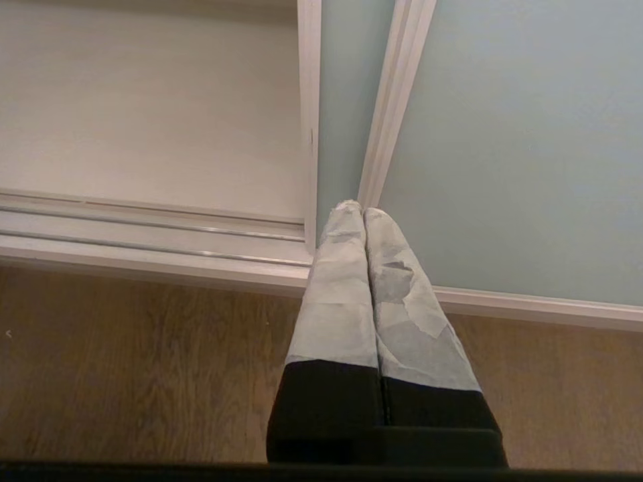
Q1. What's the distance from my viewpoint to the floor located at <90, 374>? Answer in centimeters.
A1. 66.4 cm

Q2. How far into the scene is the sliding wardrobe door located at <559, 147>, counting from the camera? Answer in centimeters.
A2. 33.8 cm

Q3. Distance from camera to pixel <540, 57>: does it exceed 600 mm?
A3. no

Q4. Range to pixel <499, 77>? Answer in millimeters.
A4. 280 mm

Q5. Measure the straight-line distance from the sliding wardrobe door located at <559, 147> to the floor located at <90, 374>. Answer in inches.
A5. 27.4 in

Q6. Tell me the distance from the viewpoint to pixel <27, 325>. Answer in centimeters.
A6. 69.0 cm

